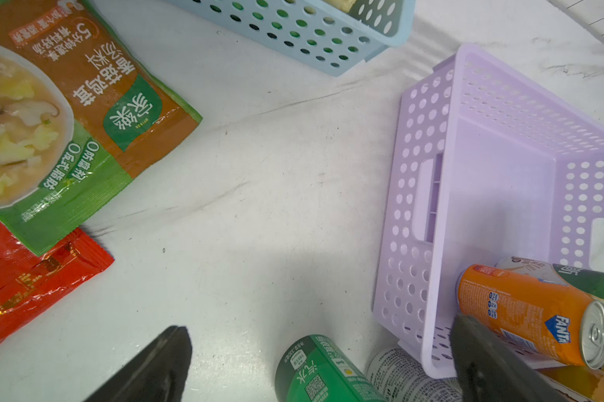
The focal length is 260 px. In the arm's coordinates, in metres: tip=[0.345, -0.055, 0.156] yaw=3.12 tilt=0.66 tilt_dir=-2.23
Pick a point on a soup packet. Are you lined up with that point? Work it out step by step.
Soup packet: pixel (46, 117)
Where the gripper would land if lowered vertically: (236, 256)
Gap right in the picture ~ -0.118 m
Gap up in the picture ~ 0.093 m
Picture right, in the arm's axes = (cos(yaw), sin(yaw)) = (cos(3.12), sin(3.12)) = (-1.000, 0.022)
Picture up, in the arm's axes = (-sin(yaw), cos(yaw)) = (-0.022, -1.000)
Move = gap right * picture right + gap up * picture up = -0.118 * (-1.000, 0.022) + 0.093 * (-0.022, -1.000) = (0.116, -0.096) m
New position = tip + move = (0.345, -0.055) + (0.116, -0.096) = (0.461, -0.151) m
Length of the move = sqrt(0.116**2 + (-0.096)**2) = 0.151 m
Lined up (within 0.02 m)? 0.151 >= 0.02, so no
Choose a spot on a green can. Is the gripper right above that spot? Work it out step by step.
Green can: pixel (322, 386)
Where the gripper would land if lowered vertically: (236, 256)
Gap right in the picture ~ 0.048 m
Gap up in the picture ~ -0.077 m
Picture right, in the arm's axes = (cos(yaw), sin(yaw)) = (cos(3.12), sin(3.12)) = (-1.000, 0.022)
Picture up, in the arm's axes = (-sin(yaw), cos(yaw)) = (-0.022, -1.000)
Move = gap right * picture right + gap up * picture up = 0.048 * (-1.000, 0.022) + (-0.077) * (-0.022, -1.000) = (-0.046, 0.078) m
New position = tip + move = (0.345, -0.055) + (-0.046, 0.078) = (0.299, 0.023) m
Length of the move = sqrt((-0.046)**2 + 0.078**2) = 0.091 m
Lined up (within 0.02 m)? 0.091 >= 0.02, so no
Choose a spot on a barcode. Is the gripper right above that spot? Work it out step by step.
Barcode: pixel (512, 336)
Where the gripper would land if lowered vertically: (236, 256)
Gap right in the picture ~ 0.248 m
Gap up in the picture ~ -0.081 m
Picture right, in the arm's axes = (cos(yaw), sin(yaw)) = (cos(3.12), sin(3.12)) = (-1.000, 0.022)
Picture up, in the arm's axes = (-sin(yaw), cos(yaw)) = (-0.022, -1.000)
Move = gap right * picture right + gap up * picture up = 0.248 * (-1.000, 0.022) + (-0.081) * (-0.022, -1.000) = (-0.246, 0.086) m
New position = tip + move = (0.345, -0.055) + (-0.246, 0.086) = (0.099, 0.031) m
Length of the move = sqrt((-0.246)**2 + 0.086**2) = 0.261 m
Lined up (within 0.02 m)? 0.261 >= 0.02, so no
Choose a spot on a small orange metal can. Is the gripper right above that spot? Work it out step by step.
Small orange metal can: pixel (546, 317)
Where the gripper would land if lowered vertically: (236, 256)
Gap right in the picture ~ 0.244 m
Gap up in the picture ~ -0.052 m
Picture right, in the arm's axes = (cos(yaw), sin(yaw)) = (cos(3.12), sin(3.12)) = (-1.000, 0.022)
Picture up, in the arm's axes = (-sin(yaw), cos(yaw)) = (-0.022, -1.000)
Move = gap right * picture right + gap up * picture up = 0.244 * (-1.000, 0.022) + (-0.052) * (-0.022, -1.000) = (-0.243, 0.057) m
New position = tip + move = (0.345, -0.055) + (-0.243, 0.057) = (0.102, 0.002) m
Length of the move = sqrt((-0.243)**2 + 0.057**2) = 0.250 m
Lined up (within 0.02 m)? 0.250 >= 0.02, so no
